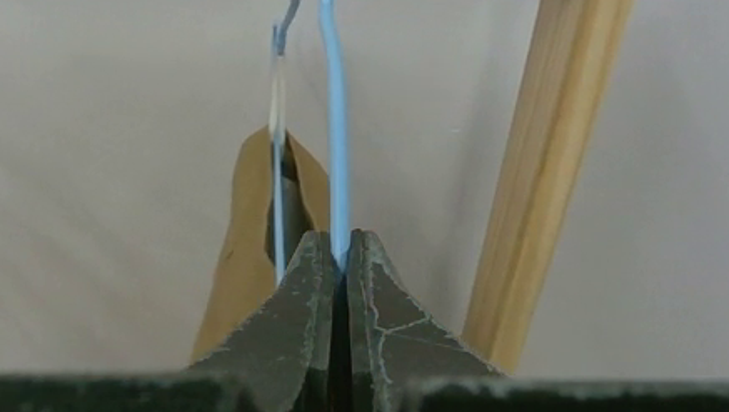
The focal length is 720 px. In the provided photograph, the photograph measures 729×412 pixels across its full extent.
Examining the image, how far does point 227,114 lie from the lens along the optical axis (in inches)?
18.72

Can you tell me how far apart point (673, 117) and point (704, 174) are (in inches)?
1.95

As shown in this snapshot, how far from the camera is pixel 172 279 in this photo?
0.59 m

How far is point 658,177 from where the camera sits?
46.3 centimetres

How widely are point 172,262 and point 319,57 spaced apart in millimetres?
232

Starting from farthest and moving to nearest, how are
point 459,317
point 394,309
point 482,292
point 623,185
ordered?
point 459,317 → point 623,185 → point 482,292 → point 394,309

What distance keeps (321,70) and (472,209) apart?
14.6 cm

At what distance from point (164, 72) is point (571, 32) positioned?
0.28 metres

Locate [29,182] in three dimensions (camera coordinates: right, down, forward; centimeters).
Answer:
(-25.5, -1.8, 54.1)

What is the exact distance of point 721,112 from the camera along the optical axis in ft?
1.40

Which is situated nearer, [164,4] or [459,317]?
[164,4]

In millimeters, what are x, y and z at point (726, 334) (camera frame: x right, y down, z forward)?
(269, 95, 546)

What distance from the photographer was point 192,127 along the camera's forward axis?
48.6cm

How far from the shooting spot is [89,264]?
1.950 feet

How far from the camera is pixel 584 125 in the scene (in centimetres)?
28.5

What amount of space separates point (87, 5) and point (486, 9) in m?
0.24

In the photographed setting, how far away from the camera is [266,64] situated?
0.45 m

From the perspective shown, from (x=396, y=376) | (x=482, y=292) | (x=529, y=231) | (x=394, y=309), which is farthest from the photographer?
(x=482, y=292)

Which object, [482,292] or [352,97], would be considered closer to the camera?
[482,292]

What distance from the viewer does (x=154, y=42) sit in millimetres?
447

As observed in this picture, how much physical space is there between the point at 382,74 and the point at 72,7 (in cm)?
19.8

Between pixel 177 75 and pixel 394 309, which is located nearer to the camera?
pixel 394 309

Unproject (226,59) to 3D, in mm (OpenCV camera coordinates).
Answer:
(-87, -93, 448)
